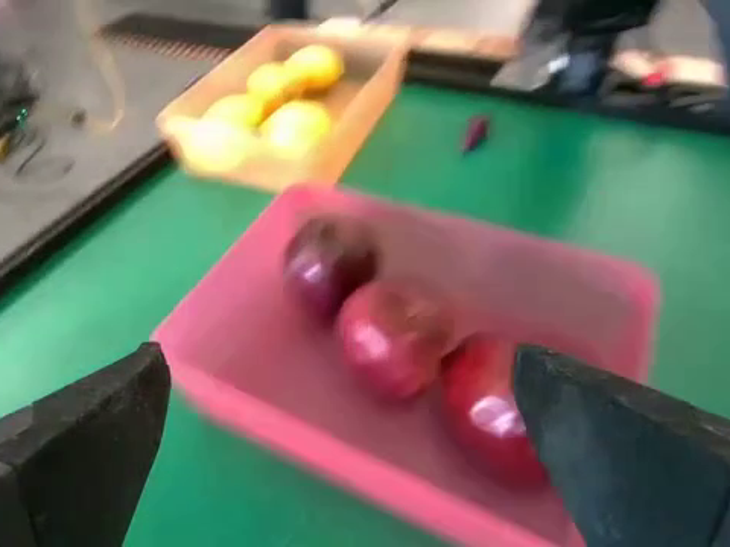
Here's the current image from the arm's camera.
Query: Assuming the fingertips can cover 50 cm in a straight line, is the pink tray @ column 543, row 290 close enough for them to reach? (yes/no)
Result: yes
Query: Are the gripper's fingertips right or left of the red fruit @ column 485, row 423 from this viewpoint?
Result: left
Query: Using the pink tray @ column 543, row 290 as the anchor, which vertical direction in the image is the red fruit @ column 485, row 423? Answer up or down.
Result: down
